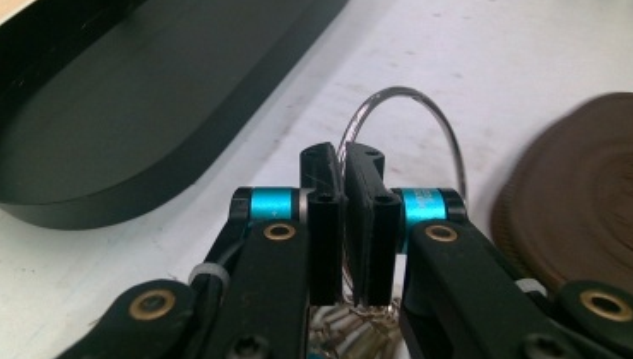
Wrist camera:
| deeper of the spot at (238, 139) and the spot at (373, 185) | The spot at (238, 139). |
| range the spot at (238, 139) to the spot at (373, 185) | 12.7 cm. |
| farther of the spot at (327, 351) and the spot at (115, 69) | The spot at (115, 69). |
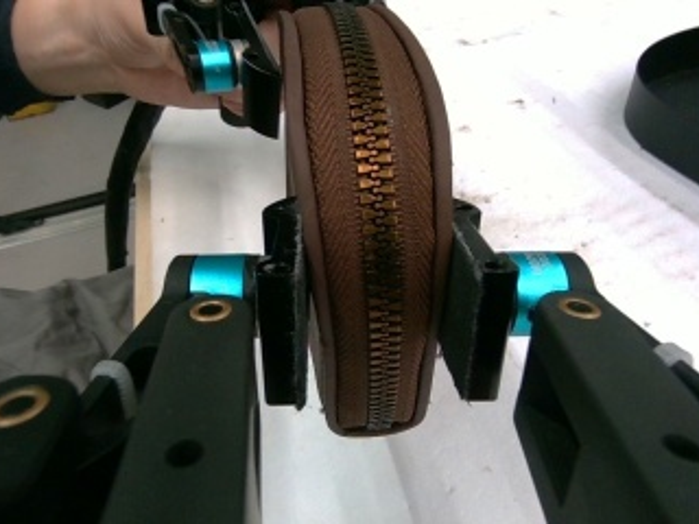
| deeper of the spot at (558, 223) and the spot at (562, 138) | The spot at (562, 138). |
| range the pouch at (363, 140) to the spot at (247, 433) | 5.5 cm. |
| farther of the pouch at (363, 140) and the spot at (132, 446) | The pouch at (363, 140). |
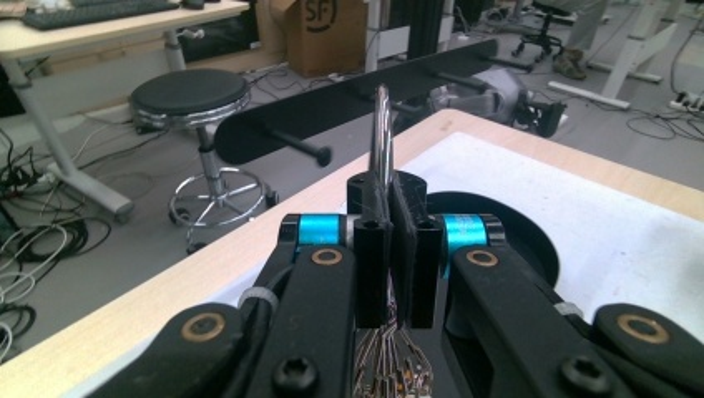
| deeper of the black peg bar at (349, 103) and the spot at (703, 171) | The spot at (703, 171). |
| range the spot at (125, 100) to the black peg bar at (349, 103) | 231.9 cm. |
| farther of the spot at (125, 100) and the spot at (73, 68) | The spot at (125, 100). |
